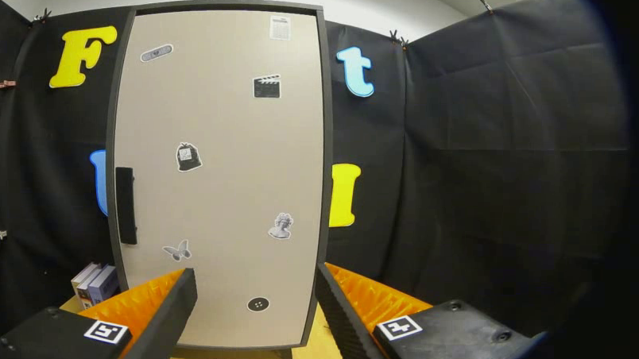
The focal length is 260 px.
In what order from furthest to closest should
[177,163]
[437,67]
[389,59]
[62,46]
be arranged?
[389,59], [437,67], [62,46], [177,163]

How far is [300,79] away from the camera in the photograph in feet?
1.16

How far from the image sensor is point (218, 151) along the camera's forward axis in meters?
0.32

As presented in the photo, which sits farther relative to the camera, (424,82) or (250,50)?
(424,82)

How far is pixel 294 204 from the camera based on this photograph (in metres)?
0.37

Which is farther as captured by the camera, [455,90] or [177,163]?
[455,90]

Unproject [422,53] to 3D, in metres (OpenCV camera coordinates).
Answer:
(0.561, -0.667, 1.057)

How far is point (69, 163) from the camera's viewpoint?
570 millimetres

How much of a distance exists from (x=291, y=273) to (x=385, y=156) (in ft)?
3.10

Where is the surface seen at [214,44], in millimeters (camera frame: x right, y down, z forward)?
(-143, -227, 301)

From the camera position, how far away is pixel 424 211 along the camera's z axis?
1.05 metres

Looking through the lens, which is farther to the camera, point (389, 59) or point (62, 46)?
point (389, 59)

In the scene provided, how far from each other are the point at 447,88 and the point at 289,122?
0.90 metres

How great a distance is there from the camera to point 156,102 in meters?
0.28

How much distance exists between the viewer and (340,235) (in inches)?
45.96

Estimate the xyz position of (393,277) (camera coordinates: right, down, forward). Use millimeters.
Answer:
(389, 542, 1143)

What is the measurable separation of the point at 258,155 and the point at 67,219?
87.9 cm

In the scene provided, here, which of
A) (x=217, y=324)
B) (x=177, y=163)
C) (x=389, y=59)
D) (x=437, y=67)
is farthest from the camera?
(x=389, y=59)

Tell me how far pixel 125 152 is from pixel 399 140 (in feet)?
3.88

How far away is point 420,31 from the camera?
1.35m

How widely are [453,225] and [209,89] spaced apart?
3.134 ft

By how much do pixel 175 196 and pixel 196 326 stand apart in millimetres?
282

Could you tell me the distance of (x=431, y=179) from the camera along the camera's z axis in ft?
3.39
